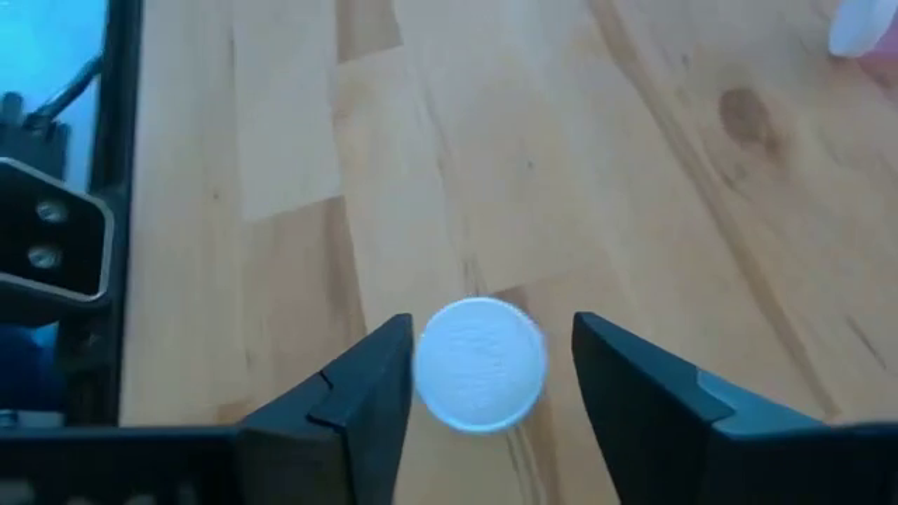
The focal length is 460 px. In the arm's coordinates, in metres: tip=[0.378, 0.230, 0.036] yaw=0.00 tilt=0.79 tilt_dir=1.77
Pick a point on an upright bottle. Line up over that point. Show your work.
Upright bottle: pixel (480, 362)
Where the gripper would land: (502, 331)
Gap right in the picture ≈ -0.003 m
Gap up in the picture ≈ -0.010 m
Picture right, in the arm's axes = (cos(yaw), sin(yaw)) = (cos(0.00), sin(0.00)) = (1.000, 0.000)
Picture up, in the arm's axes = (-sin(yaw), cos(yaw)) = (0.000, 1.000)
Move = gap right · picture right + gap up · picture up = -0.003 · (1.000, 0.000) + (-0.010) · (0.000, 1.000) = (-0.003, -0.010) m
New position = tip + move = (0.378, 0.230) + (-0.003, -0.010) = (0.375, 0.220) m
Length of the move = √((-0.003)² + (-0.010)²) = 0.010 m
Lined up before moving (within 0.02 m)? 0.010 < 0.02, so yes
